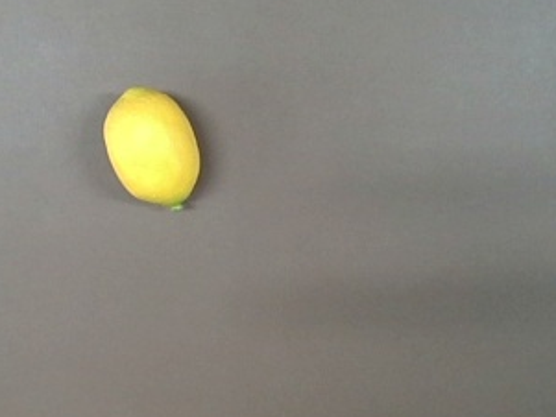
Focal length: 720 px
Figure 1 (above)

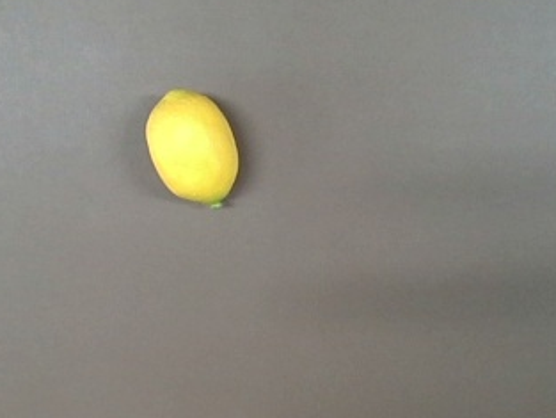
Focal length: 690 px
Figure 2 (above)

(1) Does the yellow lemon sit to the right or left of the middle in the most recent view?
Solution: Left.
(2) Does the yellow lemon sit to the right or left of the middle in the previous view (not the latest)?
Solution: Left.
